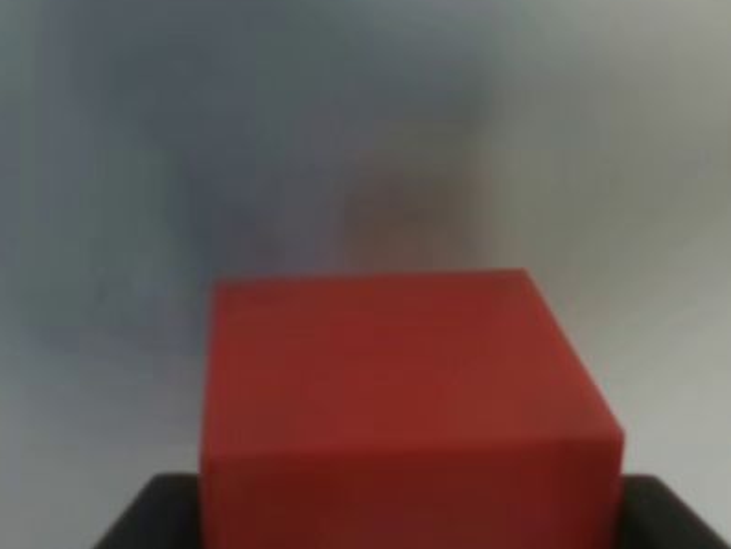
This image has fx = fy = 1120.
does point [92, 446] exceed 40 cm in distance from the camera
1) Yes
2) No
2)
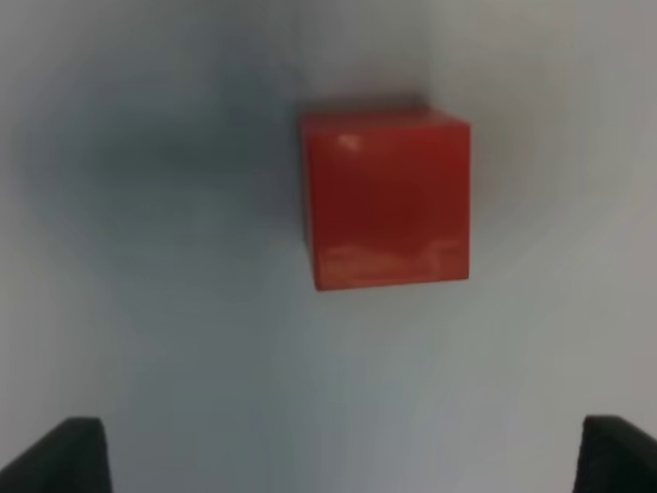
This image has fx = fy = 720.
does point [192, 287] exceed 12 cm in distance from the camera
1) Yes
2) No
1)
